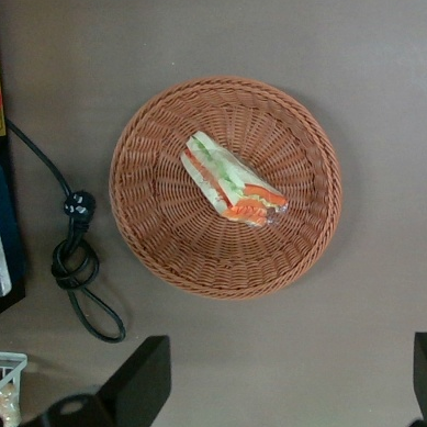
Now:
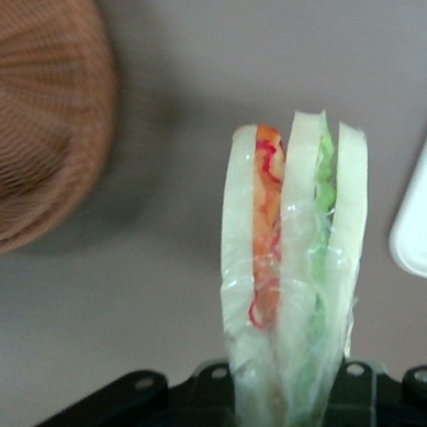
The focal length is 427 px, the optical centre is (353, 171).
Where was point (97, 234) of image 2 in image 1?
[325, 258]
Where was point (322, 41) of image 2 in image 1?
out of view
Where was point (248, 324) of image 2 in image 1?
moved
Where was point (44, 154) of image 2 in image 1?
[294, 215]
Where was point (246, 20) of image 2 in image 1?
[391, 108]
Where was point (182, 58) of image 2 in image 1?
[359, 139]
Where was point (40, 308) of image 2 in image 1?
[297, 315]
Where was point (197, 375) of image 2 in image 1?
on the gripper
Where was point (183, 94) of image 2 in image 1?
[363, 160]
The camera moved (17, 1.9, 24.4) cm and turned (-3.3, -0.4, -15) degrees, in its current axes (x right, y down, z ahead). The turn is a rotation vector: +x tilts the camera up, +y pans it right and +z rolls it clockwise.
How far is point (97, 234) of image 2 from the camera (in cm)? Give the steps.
Match in image 1: (325, 258)
Lens distortion: small
Without the rotation = (325, 258) rotated by (3.3, 0.4, 15) degrees = (310, 223)
Shift in x = 310 - 97 = 213 px
Pixels from centre = 310 - 353 = -43 px
Depth = (focal length * move right - pixels from centre * move ahead) / shift = (427 * 17 - (-43) * 24.4) / 213 = (7259 - (-1049.2)) / 213 = 8308.2 / 213 = 39.0 cm
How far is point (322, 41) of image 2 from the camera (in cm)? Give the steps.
Match in image 1: out of view, so can't triangulate
Estimated depth ~ 35.0 cm
